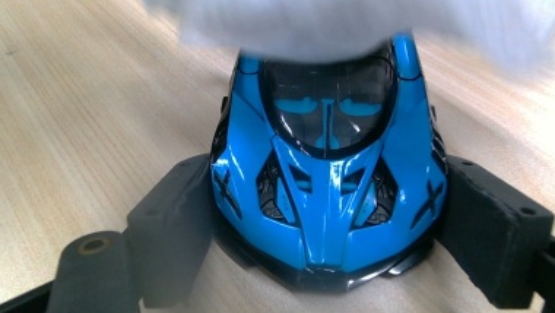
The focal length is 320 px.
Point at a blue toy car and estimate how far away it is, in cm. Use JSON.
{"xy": [329, 160], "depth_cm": 7.8}
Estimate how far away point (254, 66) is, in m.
0.09
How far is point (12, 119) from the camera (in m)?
0.13
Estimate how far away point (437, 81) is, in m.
0.14
